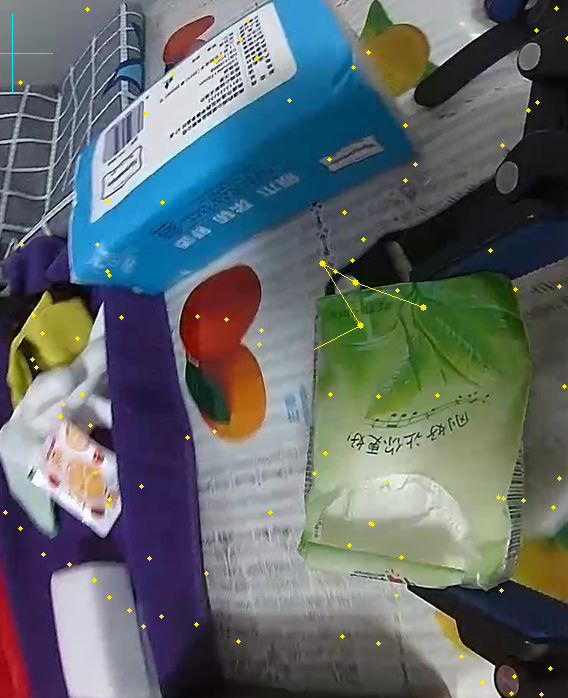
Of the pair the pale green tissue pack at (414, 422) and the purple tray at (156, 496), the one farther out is the purple tray.
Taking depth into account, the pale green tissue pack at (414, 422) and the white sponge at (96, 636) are 20.9 centimeters apart.
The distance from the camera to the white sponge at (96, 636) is 19.2 centimeters.
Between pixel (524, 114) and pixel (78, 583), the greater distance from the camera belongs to pixel (78, 583).
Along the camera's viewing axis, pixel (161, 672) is 16.2 centimeters out.
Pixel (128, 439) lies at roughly 19.6 centimeters from the camera.
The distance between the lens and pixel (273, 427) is 19.0 centimeters.
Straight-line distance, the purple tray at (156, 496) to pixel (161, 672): 8.4 centimeters.
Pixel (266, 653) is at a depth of 17.4 centimeters.
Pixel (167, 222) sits 18.0 centimeters from the camera.
